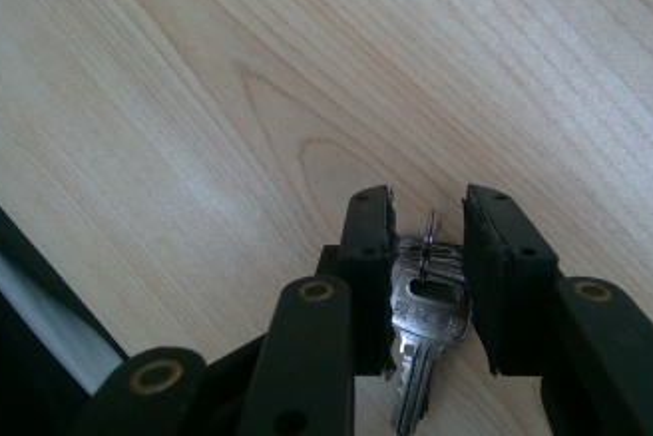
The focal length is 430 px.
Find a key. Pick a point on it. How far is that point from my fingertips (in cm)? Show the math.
Where the fingertips would meet: pixel (425, 222), depth ≈ 11.2 cm
Key: pixel (431, 301), depth ≈ 11.7 cm
Forward = object depth − fingertip depth = 11.7 − 11.2 = 0.5 cm
Right of the fingertips ≈ 0.2 cm
Down from the fingertips ≈ 2.2 cm
Total distance = √(forward² + right² + down²) = √(0.5² + 0.2² + 2.2²) = 2.3 cm
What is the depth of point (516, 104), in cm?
12.0
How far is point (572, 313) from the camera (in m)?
0.065
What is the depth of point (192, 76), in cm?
13.5
